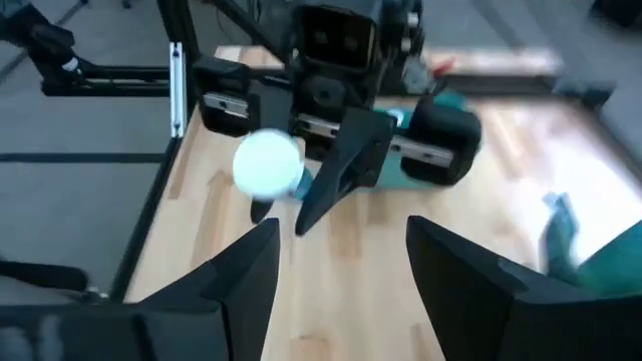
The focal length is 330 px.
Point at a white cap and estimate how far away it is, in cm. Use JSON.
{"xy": [268, 165], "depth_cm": 12.7}
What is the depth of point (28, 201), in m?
1.45
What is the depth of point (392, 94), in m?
0.61
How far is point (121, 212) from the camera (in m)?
1.43
